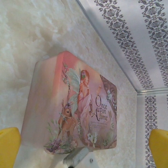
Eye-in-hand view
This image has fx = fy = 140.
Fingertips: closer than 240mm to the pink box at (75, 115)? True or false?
true
